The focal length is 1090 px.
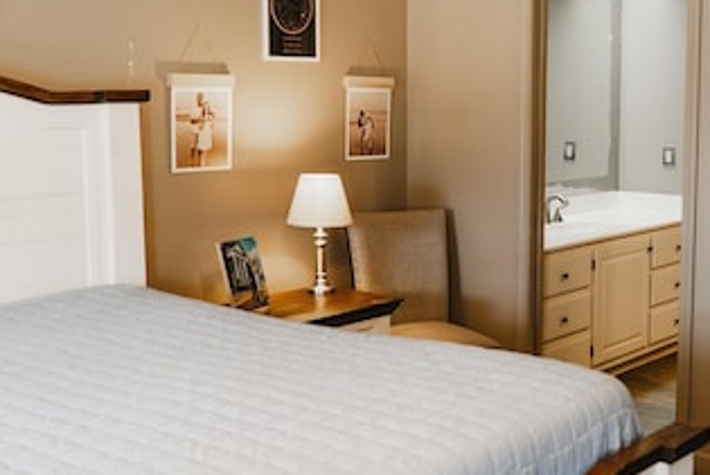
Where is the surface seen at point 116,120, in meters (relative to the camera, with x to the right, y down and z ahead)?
(-0.75, -0.37, 3.59)

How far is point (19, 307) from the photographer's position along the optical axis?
127 inches

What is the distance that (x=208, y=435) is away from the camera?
197 cm

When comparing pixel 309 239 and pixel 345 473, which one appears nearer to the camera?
pixel 345 473

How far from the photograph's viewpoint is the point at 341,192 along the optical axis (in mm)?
4086

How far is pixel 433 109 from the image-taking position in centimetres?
469

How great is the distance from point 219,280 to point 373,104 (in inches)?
41.0

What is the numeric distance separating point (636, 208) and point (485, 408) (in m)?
4.15

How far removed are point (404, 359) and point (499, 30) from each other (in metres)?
2.32

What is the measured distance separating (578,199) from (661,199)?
493mm

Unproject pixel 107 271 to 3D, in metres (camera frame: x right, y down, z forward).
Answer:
(-0.78, 0.11, 3.61)

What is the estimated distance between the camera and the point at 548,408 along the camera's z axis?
209 cm

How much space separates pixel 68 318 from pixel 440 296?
6.12 feet

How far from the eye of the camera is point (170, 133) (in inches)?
152

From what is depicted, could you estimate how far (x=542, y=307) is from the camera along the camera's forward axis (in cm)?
461

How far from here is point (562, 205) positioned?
5.64 metres

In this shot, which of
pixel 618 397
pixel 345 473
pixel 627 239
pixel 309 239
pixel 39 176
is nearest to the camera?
pixel 345 473

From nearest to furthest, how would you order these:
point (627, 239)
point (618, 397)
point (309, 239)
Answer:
point (618, 397) → point (309, 239) → point (627, 239)

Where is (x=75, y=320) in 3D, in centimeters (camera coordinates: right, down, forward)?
(-73, 22, 301)

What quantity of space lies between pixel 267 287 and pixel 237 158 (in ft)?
1.58

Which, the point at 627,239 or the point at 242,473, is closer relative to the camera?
the point at 242,473

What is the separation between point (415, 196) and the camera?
4808 mm

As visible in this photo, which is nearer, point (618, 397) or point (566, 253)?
point (618, 397)
